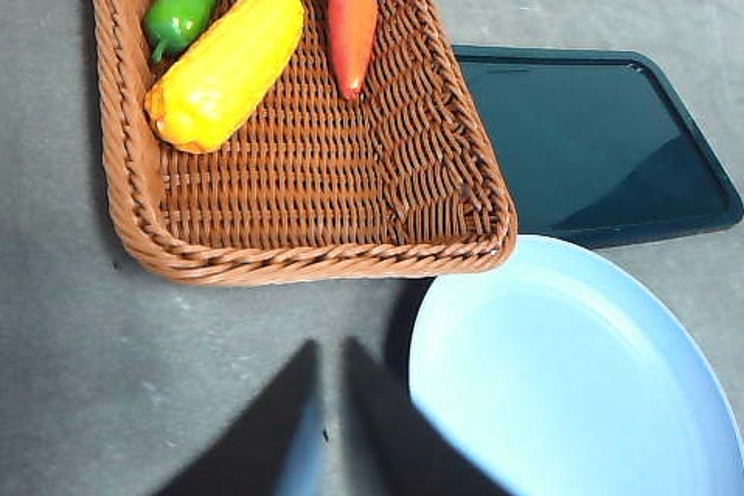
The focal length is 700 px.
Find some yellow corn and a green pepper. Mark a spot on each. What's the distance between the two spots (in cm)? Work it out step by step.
Yellow corn: at (219, 81), depth ≈ 33.4 cm
Green pepper: at (177, 16), depth ≈ 37.1 cm
Difference in the image plane ≈ 4.9 cm
Depth difference = 37.1 - 33.4 = 3.7 cm
Distance = √(difference in the image plane² + depth difference²) = √(4.9² + 3.7²) = 6.1 cm
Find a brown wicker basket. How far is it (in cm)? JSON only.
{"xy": [381, 185], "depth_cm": 40.3}
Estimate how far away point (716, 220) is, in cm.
51.4
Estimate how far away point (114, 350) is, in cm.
31.0
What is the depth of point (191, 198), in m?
0.350
